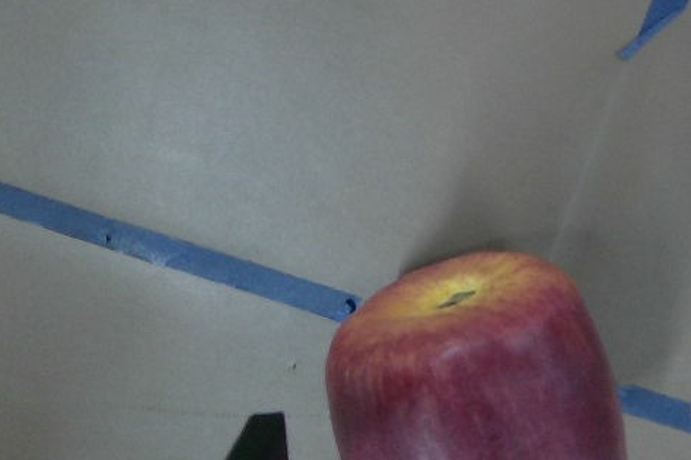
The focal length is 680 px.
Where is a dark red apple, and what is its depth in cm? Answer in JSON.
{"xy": [475, 409], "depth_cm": 14.7}
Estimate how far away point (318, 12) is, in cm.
19.3
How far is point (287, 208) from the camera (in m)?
0.204
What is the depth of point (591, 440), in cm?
15.5
